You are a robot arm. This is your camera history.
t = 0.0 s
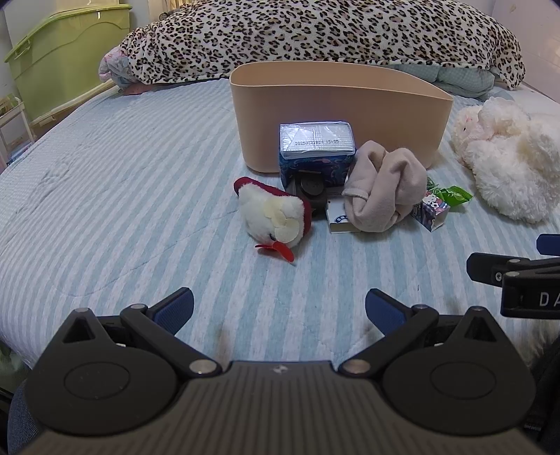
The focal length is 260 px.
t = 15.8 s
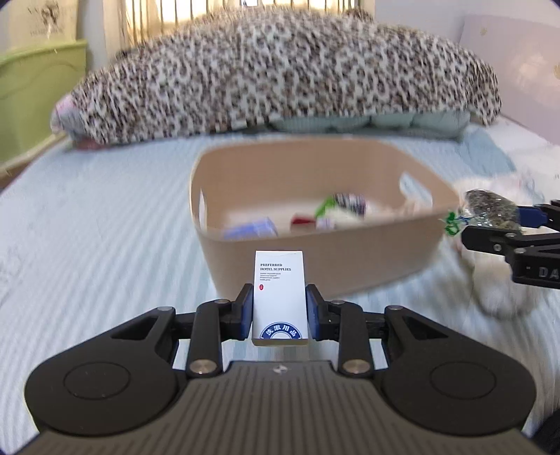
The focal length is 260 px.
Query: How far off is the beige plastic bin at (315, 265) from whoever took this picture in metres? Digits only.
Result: 0.227
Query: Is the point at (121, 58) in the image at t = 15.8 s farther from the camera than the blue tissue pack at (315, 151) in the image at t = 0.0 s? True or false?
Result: true
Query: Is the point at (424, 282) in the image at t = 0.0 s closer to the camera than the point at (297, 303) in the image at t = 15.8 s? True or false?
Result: false
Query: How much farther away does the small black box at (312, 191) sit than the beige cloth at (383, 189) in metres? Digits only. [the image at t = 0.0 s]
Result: 0.040
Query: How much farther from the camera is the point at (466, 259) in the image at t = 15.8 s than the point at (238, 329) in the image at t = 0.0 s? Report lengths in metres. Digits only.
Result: 0.106
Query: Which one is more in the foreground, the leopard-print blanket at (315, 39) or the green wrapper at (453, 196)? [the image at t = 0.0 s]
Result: green wrapper
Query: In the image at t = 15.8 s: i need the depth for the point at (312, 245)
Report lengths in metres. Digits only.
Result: 0.207
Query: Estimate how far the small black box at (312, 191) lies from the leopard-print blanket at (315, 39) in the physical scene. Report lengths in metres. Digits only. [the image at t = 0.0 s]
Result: 0.619
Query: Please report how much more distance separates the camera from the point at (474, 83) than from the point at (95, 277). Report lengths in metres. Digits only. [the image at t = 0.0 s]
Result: 0.373
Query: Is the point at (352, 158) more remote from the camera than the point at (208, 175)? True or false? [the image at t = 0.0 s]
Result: false
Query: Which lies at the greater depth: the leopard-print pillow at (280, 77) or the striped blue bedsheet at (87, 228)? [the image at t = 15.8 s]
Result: leopard-print pillow
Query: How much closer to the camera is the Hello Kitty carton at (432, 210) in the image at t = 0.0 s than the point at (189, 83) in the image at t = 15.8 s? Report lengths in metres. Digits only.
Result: 0.368
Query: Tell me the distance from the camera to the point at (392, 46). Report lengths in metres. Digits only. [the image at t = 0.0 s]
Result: 0.573
